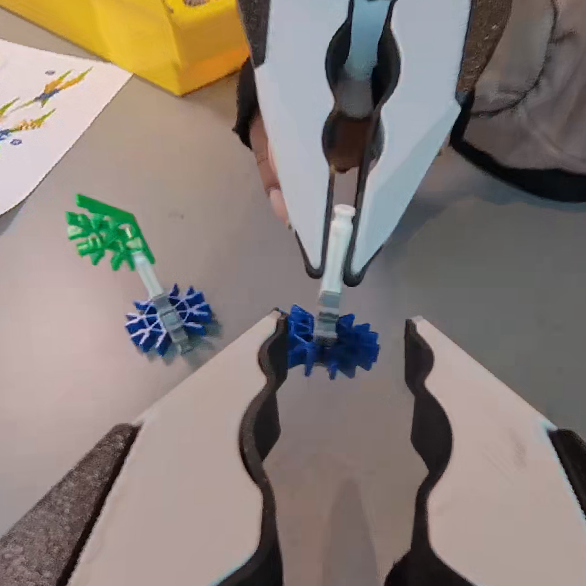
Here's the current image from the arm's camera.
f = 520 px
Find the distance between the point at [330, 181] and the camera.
~15.8 centimetres.
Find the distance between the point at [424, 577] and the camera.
~6.9 centimetres.
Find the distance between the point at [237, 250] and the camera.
~28.8 centimetres.
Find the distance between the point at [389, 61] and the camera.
~18.4 centimetres.
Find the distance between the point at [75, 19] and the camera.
~43.4 centimetres.
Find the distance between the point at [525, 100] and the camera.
~29.8 centimetres.
